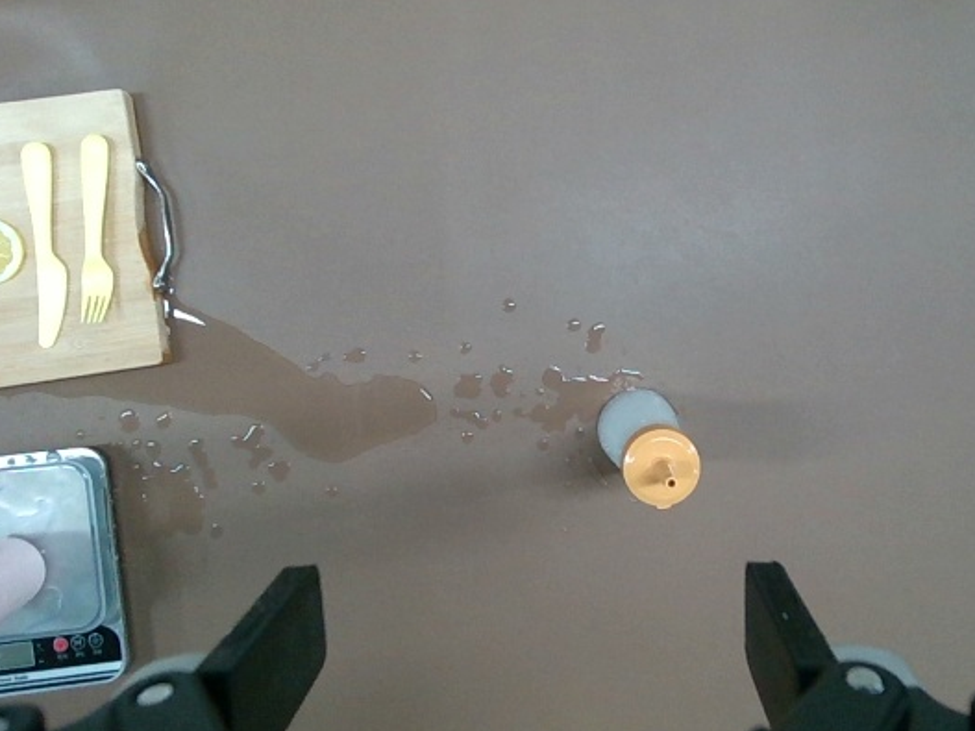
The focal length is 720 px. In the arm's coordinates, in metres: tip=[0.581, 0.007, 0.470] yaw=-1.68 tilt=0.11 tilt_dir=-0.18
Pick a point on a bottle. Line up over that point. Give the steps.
Bottle: at (639, 428)
Spot straight below the gripper: (562, 373)
Offset right in the image ≈ 0.059 m
Offset up in the image ≈ -0.032 m
Image right, in the arm's axes = (cos(yaw), sin(yaw)) = (cos(-1.68), sin(-1.68)) = (-0.109, -0.994)
Image up, in the arm's axes = (-sin(yaw), cos(yaw)) = (0.994, -0.109)
Move = offset right * image right + offset up * image up = 0.059 * (-0.109, -0.994) + (-0.032) * (0.994, -0.109) = (-0.038, -0.055) m
New position = tip + move = (0.581, 0.007) + (-0.038, -0.055) = (0.543, -0.048) m
Length of the move = sqrt((-0.038)^2 + (-0.055)^2) = 0.067 m
Lined up to begin with (within 0.02 m)? 0.067 >= 0.02, so no
